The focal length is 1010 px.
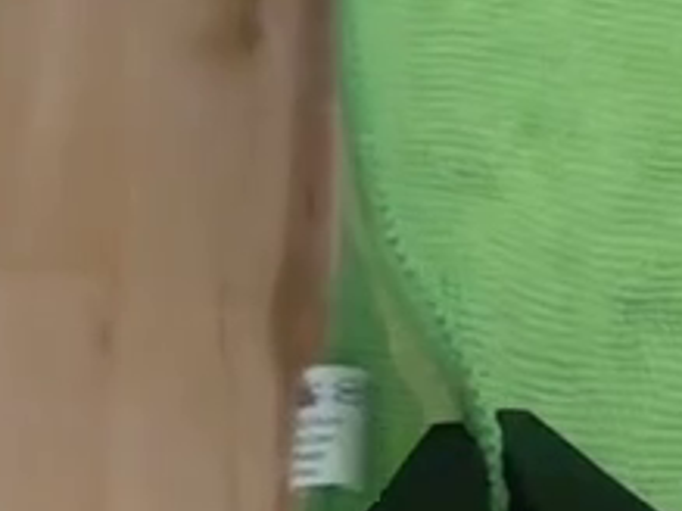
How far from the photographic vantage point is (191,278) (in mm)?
193

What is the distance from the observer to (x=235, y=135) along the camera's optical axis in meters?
0.20

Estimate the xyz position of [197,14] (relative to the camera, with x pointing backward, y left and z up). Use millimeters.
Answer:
(-206, 28, 48)

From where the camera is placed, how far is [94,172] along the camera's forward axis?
20.4cm

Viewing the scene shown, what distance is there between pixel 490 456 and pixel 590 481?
0.01 metres

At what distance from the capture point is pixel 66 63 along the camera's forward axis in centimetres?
21.2

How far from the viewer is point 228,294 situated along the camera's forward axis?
0.19 m

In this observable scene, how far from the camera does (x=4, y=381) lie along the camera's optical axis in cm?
20.0

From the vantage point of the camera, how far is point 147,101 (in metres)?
0.20

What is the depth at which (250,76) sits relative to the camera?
0.20m

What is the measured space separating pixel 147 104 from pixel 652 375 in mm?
112

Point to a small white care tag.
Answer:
[328,428]

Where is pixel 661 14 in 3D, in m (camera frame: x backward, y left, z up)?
(-0.167, -0.054, 0.040)
